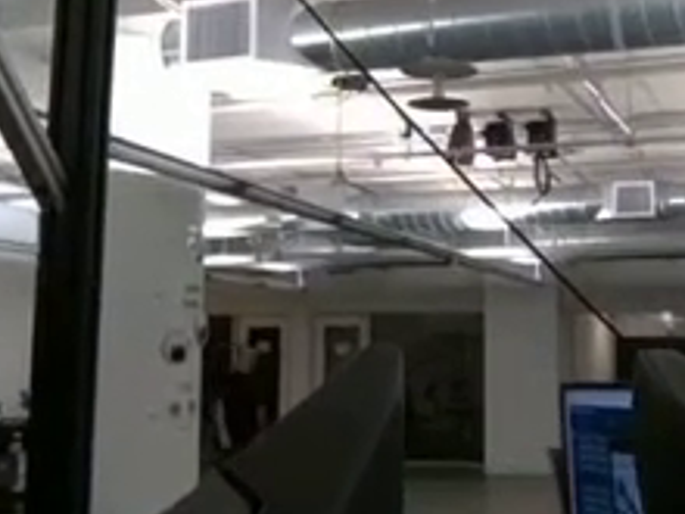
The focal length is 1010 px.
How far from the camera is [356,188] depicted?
5.57 metres

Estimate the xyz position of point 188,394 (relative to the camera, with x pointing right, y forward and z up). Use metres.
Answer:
(-0.703, 4.804, -0.631)

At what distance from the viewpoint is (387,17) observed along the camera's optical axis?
12.415 feet

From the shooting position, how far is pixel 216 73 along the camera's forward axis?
4.09 m

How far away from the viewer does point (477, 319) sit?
5593mm

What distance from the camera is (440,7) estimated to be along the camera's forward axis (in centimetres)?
373.1

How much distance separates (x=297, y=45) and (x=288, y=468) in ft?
12.91

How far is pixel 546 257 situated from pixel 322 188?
1273 millimetres

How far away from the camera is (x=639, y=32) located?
11.671 ft

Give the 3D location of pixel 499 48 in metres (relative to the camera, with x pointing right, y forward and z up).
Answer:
(0.596, 3.732, 0.785)

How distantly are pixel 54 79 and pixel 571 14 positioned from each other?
3141 mm

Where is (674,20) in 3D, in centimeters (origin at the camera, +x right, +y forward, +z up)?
(118.6, 348.4, 84.5)

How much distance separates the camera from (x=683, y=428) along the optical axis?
0.284 feet

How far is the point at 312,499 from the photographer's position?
71 mm

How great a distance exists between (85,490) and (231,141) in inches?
188.92

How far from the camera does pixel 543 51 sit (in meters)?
3.71
